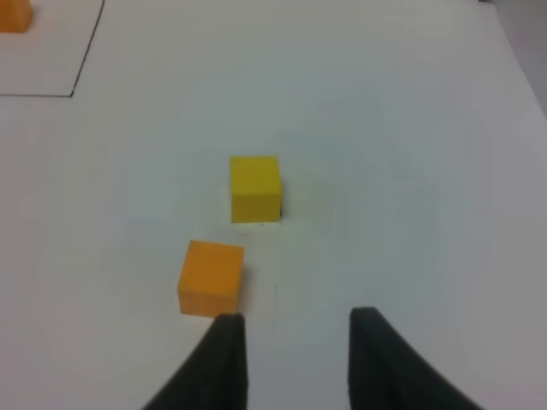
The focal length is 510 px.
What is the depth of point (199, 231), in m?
0.420
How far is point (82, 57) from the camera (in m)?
0.555
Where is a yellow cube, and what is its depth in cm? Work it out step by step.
Location: (255, 188)
Edges: (255, 156), (257, 222)
Apparent size = √((257 - 255)² + (222 - 156)²) = 66 px
Actual size ≈ 5.5 cm
Distance = focal length · actual size / apparent size = 510 · 5.5 / 66 = 42.5 cm
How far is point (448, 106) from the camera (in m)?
0.538
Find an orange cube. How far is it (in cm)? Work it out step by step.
Location: (210, 278)
Edges: (205, 316), (215, 243)
Apparent size = √((215 - 205)² + (316 - 243)²) = 74 px
Actual size ≈ 5.3 cm
Distance = focal length · actual size / apparent size = 510 · 5.3 / 74 = 36.5 cm
